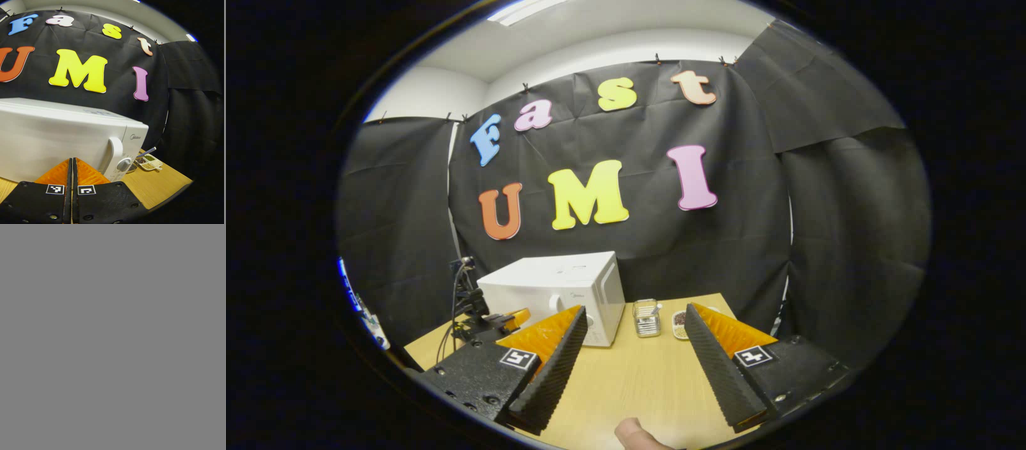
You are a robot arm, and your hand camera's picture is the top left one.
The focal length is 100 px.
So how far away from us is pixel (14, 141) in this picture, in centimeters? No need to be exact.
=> approx. 9 centimeters
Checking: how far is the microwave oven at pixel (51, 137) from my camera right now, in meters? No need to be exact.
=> approx. 0.12 meters
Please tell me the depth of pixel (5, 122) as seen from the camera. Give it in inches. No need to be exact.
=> approx. 3 inches
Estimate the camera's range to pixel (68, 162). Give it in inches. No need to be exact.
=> approx. 5 inches
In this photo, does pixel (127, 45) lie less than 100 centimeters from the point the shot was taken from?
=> yes
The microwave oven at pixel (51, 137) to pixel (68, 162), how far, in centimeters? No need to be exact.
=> approx. 5 centimeters
